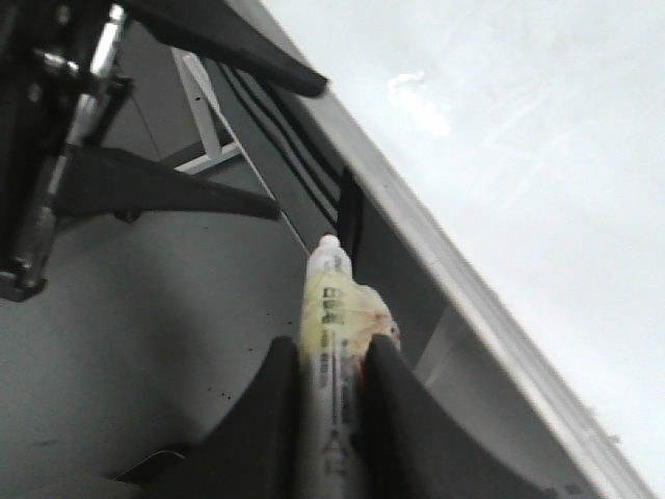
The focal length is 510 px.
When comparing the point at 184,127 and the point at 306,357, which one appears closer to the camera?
the point at 306,357

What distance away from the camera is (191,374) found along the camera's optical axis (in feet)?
3.74

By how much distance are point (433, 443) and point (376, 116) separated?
9.56 inches

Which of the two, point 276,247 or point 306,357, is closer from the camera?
point 306,357

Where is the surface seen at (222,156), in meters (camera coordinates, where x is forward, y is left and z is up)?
(1.340, 0.299, 0.217)

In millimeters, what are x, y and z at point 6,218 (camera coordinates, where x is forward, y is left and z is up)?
(163, 105, 6)

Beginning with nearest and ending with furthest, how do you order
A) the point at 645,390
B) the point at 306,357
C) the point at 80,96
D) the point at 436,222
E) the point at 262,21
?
the point at 306,357, the point at 80,96, the point at 645,390, the point at 436,222, the point at 262,21

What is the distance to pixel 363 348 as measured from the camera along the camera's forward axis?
0.384 feet

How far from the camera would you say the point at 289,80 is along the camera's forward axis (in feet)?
0.55

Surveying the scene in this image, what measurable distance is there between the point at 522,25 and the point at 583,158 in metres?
0.07

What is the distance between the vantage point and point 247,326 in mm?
1179

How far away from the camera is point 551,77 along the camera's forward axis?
0.783ft

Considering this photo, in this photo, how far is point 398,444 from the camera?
74 mm

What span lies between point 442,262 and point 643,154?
100mm

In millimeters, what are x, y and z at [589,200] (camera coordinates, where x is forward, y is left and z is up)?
(227, -112, 17)

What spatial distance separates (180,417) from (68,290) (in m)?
0.43

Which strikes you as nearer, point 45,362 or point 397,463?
point 397,463

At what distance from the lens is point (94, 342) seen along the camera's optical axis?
1.18 metres

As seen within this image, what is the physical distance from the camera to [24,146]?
15.6 centimetres

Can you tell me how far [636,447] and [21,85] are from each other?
260 mm

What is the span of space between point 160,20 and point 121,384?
1.13 m

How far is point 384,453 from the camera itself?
83 mm

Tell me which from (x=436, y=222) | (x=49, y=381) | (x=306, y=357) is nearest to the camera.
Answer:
(x=306, y=357)
